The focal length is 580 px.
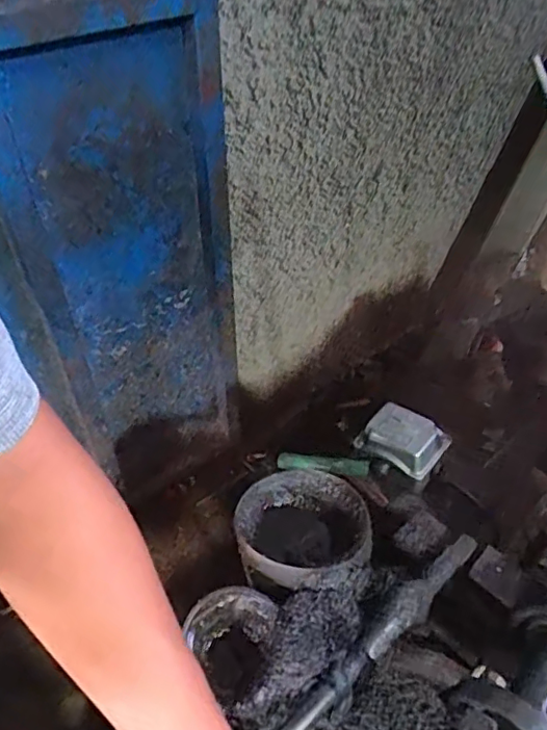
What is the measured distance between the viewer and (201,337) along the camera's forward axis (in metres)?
1.078

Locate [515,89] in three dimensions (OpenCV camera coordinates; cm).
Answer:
(43.2, -49.1, 103.1)

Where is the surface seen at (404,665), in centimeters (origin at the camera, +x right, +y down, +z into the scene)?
(19.2, 44.1, 84.9)

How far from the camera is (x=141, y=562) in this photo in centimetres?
33.2

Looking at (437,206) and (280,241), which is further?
(437,206)

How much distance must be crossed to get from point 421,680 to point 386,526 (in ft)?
1.268

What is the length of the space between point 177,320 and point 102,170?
12.11 inches

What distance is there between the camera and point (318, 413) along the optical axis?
1.471 m

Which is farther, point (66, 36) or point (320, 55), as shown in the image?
point (320, 55)

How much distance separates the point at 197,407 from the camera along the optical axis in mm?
1193

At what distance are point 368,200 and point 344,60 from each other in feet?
0.959

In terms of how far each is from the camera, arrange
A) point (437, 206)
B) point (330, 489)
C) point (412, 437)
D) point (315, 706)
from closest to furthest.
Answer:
point (315, 706) < point (330, 489) < point (412, 437) < point (437, 206)

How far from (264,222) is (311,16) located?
12.99 inches

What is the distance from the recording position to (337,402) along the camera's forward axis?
57.68 inches

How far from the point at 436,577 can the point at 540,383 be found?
43.2 cm

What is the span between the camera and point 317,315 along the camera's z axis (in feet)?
4.325

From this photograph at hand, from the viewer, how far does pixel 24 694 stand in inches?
39.83

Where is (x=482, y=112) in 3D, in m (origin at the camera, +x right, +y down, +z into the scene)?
(0.395, -0.477, 1.093)

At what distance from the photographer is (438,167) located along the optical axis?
1.227 meters

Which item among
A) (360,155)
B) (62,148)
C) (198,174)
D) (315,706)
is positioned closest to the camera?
(315,706)

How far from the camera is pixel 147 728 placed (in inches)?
12.22

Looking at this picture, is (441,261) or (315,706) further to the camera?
(441,261)

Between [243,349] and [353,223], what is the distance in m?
0.349
